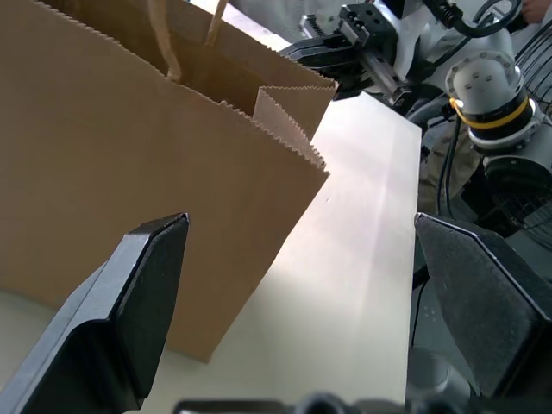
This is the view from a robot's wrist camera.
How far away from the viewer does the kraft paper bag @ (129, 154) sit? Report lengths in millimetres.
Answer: roughly 130 millimetres
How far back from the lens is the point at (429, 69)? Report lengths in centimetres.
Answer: roughly 30.6 centimetres
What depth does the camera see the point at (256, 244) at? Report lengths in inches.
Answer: roughly 5.8 inches
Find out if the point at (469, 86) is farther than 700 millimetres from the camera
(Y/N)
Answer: N
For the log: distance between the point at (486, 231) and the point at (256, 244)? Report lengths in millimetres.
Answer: roughly 89 millimetres
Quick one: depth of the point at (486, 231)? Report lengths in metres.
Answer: roughly 0.081 metres
